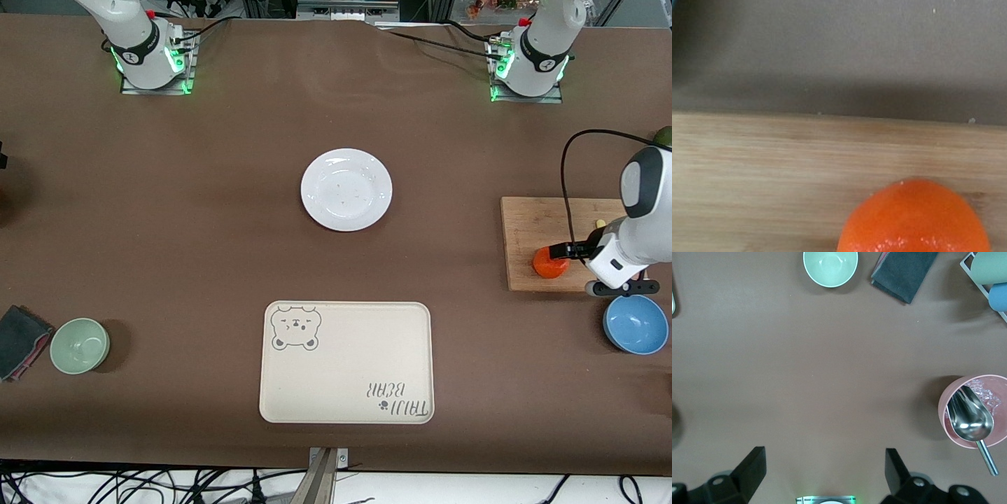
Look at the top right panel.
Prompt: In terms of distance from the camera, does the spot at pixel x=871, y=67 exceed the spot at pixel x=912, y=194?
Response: yes

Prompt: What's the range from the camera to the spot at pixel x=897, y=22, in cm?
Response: approximately 23.1 centimetres

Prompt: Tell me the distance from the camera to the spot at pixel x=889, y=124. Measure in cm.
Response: approximately 22.9 centimetres

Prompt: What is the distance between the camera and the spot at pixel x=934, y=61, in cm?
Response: approximately 23.2 centimetres

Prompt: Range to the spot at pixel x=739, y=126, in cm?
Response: approximately 23.9 centimetres

